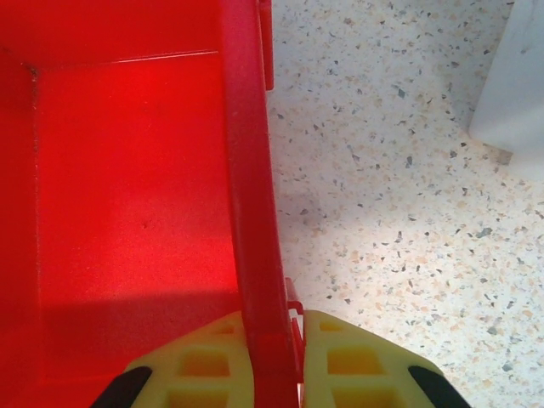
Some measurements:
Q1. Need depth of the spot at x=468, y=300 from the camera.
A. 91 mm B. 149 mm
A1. B. 149 mm

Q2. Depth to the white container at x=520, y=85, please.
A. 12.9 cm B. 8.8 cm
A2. A. 12.9 cm

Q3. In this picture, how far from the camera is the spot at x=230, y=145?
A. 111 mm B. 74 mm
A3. B. 74 mm

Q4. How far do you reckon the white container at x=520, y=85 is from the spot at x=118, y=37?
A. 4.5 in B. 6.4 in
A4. B. 6.4 in

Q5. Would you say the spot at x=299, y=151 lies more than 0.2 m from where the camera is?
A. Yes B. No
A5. B. No

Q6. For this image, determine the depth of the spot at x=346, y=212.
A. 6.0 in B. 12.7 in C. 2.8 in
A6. A. 6.0 in

